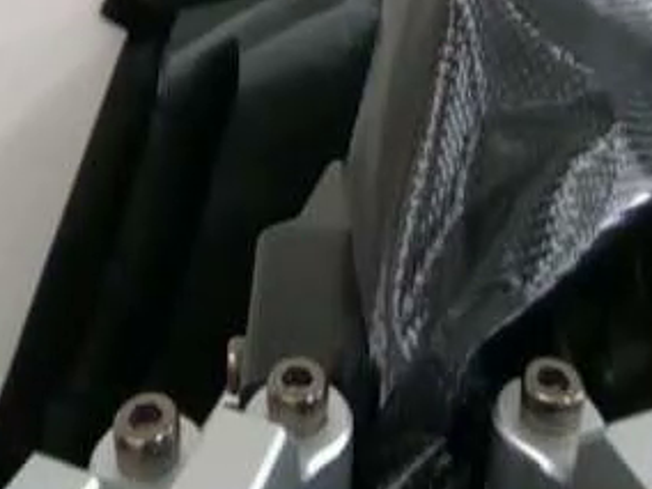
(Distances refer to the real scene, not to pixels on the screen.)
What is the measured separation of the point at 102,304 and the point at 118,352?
2.0cm

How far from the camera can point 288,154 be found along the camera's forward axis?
0.38 m

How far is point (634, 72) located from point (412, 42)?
31 mm

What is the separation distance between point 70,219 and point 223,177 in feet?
0.29

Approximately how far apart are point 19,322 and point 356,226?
0.34 metres

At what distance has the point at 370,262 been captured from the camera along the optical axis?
0.333ft

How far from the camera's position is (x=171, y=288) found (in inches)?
14.42

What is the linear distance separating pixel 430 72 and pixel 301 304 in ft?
0.10

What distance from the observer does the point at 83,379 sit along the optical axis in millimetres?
366

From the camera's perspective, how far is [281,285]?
0.355 ft

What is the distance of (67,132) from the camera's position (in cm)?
38.1

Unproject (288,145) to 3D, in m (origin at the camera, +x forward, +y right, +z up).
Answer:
(0.377, -0.019, 0.038)

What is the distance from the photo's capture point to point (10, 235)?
38.3 cm

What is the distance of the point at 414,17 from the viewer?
0.346 ft

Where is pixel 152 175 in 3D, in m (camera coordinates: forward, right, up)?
(0.347, -0.081, 0.024)

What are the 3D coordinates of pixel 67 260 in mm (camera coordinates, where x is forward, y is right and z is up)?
(376, -131, -6)

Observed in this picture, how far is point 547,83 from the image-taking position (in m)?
0.10
